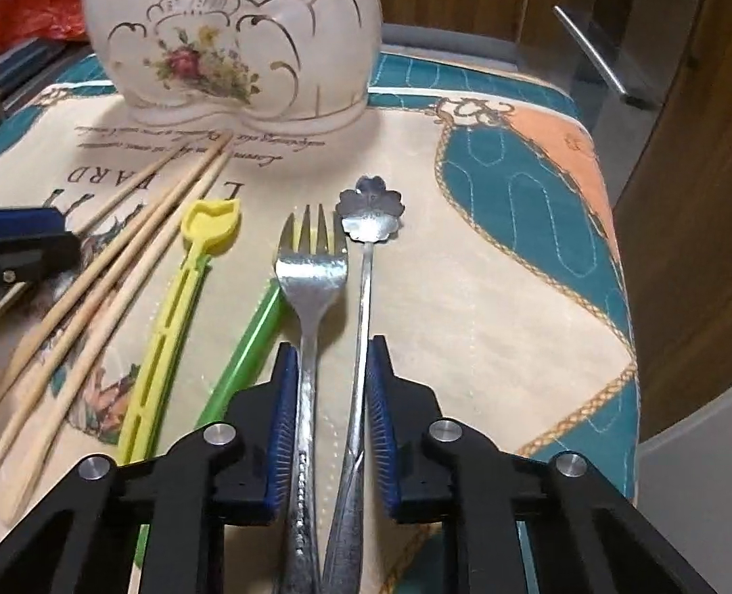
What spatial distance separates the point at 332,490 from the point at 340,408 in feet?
0.09

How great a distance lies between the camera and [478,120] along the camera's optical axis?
0.22 metres

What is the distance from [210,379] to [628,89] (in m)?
0.71

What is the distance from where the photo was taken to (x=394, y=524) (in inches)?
4.13

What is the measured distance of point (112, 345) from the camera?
0.428 ft

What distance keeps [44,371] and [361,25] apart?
19.8cm

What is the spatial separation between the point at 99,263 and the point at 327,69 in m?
0.13

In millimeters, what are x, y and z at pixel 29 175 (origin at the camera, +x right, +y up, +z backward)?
(-203, 68, -183)

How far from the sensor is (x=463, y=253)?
162 mm

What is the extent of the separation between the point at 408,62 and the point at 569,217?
0.16m

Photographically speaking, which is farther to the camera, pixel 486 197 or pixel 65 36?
pixel 65 36

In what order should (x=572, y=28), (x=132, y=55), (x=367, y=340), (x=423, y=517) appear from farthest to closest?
(x=572, y=28) > (x=132, y=55) > (x=367, y=340) > (x=423, y=517)

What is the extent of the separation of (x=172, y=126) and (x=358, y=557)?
23.2 centimetres

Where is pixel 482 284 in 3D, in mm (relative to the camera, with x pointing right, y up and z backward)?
(44, 4, -154)

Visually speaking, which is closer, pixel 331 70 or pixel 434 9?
pixel 331 70

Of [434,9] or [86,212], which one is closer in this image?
[86,212]

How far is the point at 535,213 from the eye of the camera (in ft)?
0.58

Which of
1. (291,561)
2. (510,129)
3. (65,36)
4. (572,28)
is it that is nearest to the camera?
(291,561)

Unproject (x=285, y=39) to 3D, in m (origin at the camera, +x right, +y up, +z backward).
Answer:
(-0.033, 0.109, -0.151)

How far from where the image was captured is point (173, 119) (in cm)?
20.8

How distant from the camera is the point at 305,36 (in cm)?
15.1

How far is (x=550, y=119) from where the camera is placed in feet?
0.72

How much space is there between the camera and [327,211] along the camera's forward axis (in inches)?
6.82
